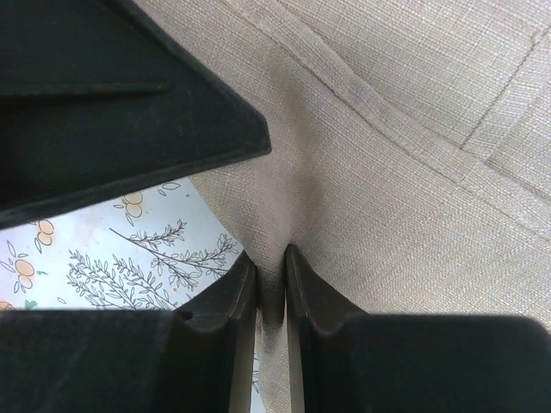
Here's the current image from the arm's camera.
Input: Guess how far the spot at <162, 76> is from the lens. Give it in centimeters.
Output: 8.5 centimeters
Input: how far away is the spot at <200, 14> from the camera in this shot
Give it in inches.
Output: 4.9 inches
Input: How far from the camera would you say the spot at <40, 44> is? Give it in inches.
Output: 2.7 inches
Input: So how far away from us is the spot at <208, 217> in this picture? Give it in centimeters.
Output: 15.8 centimeters
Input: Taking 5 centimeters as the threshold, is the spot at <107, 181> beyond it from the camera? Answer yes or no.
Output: yes
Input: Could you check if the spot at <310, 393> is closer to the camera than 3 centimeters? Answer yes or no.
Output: no
